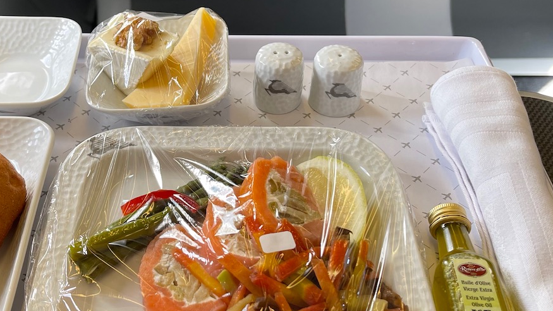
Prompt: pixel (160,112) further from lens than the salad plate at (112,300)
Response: Yes.

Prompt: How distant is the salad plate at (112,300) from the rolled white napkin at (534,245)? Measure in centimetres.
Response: 20.4 cm.

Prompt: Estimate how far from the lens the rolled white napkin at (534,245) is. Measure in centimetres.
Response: 36.7 cm.

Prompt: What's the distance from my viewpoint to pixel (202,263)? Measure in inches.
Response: 14.4 in.

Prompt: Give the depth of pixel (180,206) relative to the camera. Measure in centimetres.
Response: 39.7 cm.

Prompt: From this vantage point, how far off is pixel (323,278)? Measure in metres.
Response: 0.354 m.

